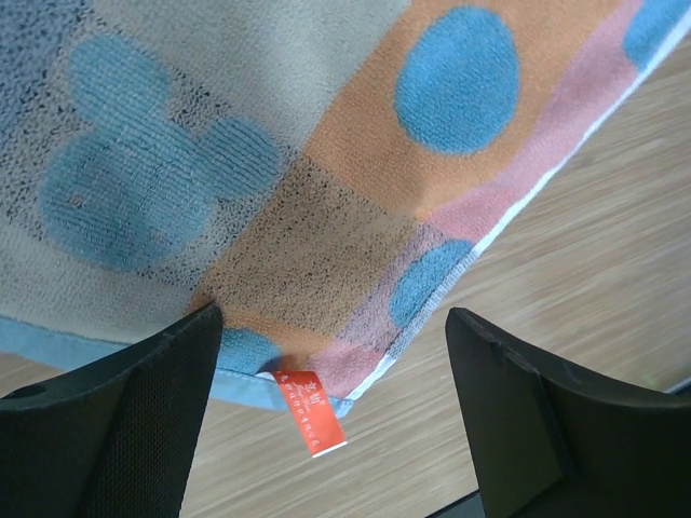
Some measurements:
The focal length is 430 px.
(1) To pick up the red label located at (300,387), how wide is it across?
A) 14 millimeters
B) 31 millimeters
Solution: A
(2) Whats the length of the red label located at (300,387)
A) 35 millimeters
B) 20 millimeters
Solution: A
(3) I need to know which is nearer the camera, the red label located at (300,387) or the towel located at (303,164).
A) the towel
B) the red label
Solution: A
